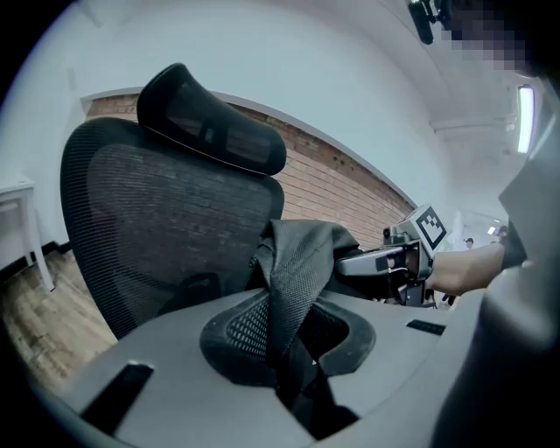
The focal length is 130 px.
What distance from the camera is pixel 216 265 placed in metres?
0.273

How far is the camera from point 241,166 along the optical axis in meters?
0.298

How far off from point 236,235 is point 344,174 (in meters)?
0.962

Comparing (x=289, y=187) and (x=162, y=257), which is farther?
(x=289, y=187)

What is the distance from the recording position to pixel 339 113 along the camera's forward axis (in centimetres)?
67.9

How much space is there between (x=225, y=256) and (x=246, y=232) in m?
0.083

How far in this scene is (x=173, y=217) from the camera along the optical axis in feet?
0.633

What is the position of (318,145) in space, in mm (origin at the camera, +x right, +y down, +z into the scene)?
(269, -549, 832)

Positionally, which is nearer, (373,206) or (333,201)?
(333,201)

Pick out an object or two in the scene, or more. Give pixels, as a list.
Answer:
- bag (293, 290)

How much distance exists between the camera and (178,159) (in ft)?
0.604

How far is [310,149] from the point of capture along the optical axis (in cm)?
82.6

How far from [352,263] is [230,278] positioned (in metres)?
0.278

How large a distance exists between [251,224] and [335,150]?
0.895m

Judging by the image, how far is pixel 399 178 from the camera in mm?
965

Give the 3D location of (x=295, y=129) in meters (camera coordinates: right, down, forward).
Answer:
(0.097, -0.622, 0.766)

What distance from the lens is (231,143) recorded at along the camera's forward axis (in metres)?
0.251

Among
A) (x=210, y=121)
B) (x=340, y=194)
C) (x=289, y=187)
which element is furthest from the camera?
(x=340, y=194)
